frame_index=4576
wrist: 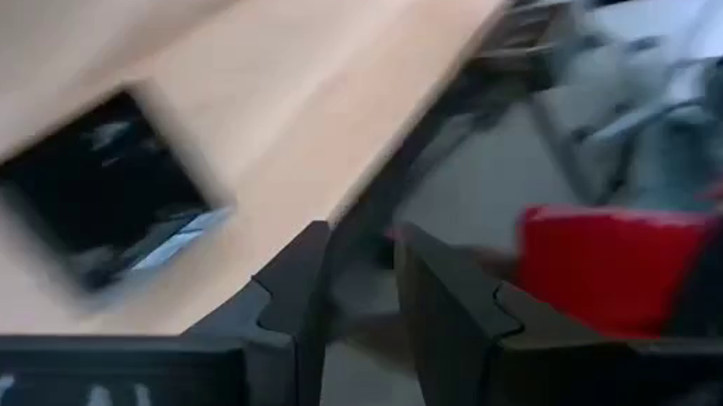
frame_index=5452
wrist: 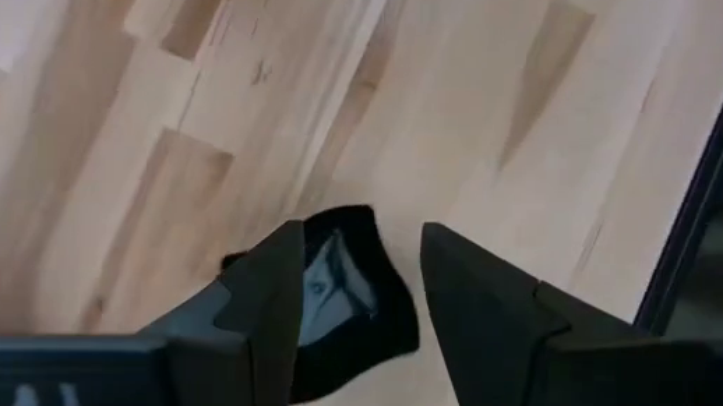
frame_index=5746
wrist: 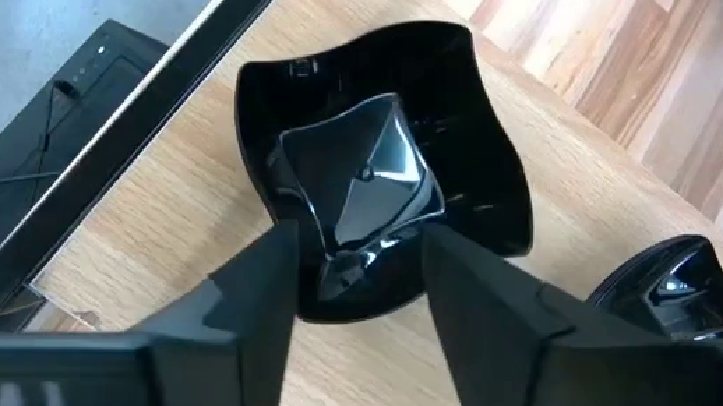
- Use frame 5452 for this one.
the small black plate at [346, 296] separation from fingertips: 6.6 in
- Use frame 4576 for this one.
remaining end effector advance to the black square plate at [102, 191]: 2.2 in
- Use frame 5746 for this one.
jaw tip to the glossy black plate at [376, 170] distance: 2.4 in
